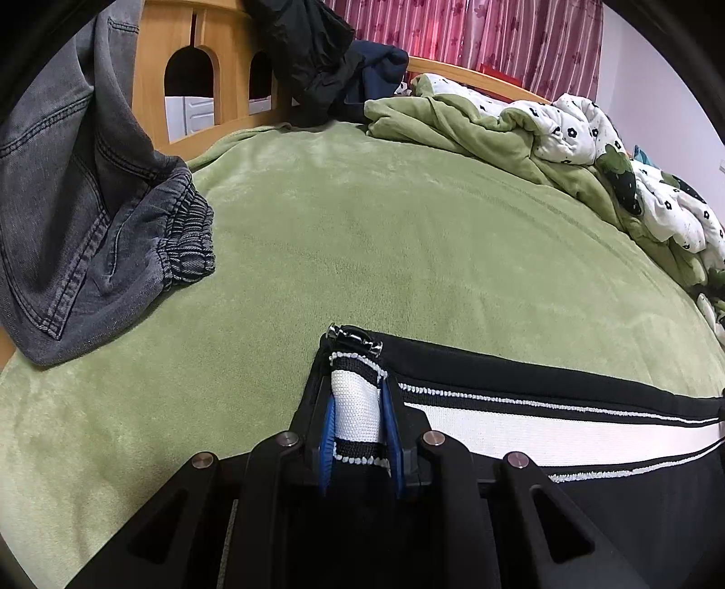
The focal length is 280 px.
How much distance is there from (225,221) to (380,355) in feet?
0.670

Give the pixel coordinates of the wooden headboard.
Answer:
(181, 45)

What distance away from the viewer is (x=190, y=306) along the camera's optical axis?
0.158 metres

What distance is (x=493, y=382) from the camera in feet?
0.445

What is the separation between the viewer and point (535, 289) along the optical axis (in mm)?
213

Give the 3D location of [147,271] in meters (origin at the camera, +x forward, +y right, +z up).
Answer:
(0.148, -0.142, 0.028)

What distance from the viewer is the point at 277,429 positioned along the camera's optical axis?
11.6 centimetres

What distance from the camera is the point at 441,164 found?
44.8cm

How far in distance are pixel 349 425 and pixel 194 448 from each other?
2.94 inches

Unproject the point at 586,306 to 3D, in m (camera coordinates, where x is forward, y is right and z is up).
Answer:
(0.208, 0.227, 0.007)

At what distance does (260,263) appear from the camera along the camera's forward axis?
19.7 centimetres

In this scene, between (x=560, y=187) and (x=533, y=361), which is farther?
(x=560, y=187)

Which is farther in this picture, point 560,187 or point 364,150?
point 560,187

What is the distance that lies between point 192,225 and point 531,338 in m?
0.295

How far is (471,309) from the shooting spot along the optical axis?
7.32 inches

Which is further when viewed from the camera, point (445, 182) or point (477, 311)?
point (445, 182)

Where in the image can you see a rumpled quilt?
(566,122)

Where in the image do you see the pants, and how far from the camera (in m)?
(520, 430), 0.120 m

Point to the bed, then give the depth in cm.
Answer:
(362, 226), 24.7 cm

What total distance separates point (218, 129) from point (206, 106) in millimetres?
835

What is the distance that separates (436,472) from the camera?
0.204ft
